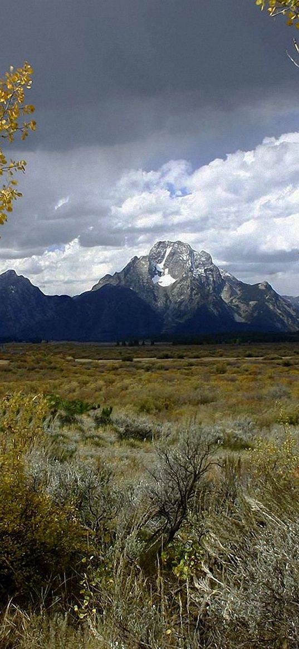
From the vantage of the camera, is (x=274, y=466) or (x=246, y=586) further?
(x=274, y=466)

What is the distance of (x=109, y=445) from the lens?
12.3 metres

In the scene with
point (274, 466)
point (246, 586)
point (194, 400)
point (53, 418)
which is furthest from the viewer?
point (194, 400)

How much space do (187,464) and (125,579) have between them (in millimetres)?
1948

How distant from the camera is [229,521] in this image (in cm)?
419

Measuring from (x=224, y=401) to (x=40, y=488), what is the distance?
14878mm

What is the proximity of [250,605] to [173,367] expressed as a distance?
40758 mm

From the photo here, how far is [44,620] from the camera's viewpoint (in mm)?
3559

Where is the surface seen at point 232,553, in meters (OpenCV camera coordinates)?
(0.61, 1.70, 3.55)

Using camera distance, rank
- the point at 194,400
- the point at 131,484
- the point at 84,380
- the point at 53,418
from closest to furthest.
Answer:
the point at 131,484 → the point at 53,418 → the point at 194,400 → the point at 84,380

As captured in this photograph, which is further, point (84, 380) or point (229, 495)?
point (84, 380)

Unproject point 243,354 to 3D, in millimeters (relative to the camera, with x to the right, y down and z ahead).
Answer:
(12675, 3975, 64500)

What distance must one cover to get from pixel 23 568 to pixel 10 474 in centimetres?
84

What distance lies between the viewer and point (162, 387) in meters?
24.2

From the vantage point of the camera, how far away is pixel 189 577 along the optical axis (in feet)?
11.9

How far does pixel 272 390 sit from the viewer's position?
22.1 metres

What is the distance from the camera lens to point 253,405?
18.5 metres

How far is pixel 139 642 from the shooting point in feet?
9.68

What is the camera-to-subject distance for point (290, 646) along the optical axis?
2.70 m

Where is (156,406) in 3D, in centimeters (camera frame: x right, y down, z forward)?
(29, 334, 1939)

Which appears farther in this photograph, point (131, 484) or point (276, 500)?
point (131, 484)

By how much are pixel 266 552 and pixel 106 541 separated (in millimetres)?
2114

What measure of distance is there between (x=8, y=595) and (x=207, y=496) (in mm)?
2466
